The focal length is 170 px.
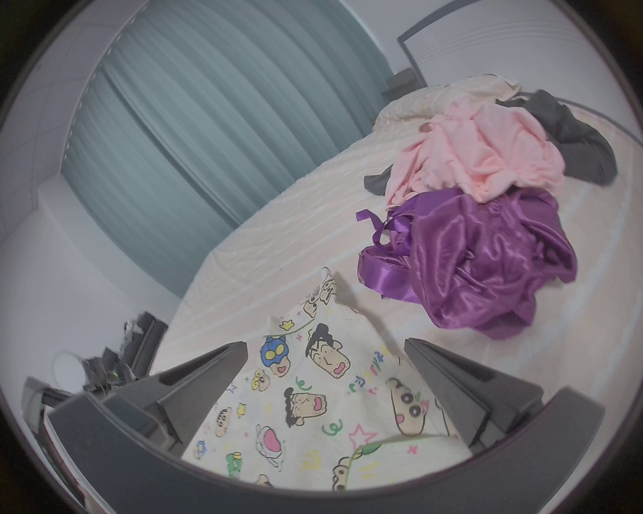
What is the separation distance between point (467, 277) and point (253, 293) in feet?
1.294

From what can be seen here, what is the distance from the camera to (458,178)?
0.464 feet

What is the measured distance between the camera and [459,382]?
0.045 metres

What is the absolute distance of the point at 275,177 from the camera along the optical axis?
124.9cm

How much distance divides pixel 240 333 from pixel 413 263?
330 millimetres

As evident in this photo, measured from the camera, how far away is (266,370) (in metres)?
0.195

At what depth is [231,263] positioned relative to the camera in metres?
0.670

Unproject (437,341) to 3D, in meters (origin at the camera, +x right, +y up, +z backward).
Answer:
(0.107, -0.077, -0.131)

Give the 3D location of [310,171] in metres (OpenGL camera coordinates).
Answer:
(-0.082, 0.653, -1.245)

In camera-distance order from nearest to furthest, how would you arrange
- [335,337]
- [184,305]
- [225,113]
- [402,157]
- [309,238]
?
[335,337] < [402,157] < [309,238] < [184,305] < [225,113]

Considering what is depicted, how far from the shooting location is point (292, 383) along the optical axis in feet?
0.564

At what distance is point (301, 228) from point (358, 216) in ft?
0.627

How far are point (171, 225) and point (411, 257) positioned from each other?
1974mm

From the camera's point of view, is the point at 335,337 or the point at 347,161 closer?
the point at 335,337

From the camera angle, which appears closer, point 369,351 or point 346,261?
point 369,351

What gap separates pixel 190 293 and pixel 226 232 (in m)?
0.800

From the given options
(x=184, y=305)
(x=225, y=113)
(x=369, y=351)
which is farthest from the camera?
(x=225, y=113)

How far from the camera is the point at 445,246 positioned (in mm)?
127

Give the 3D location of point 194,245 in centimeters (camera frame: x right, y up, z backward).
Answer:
(-128.4, 12.0, -152.4)

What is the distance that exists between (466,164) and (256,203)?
1.449 m

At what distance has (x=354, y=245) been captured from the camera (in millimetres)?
291

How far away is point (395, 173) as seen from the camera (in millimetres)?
257

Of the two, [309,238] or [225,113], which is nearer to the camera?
[309,238]
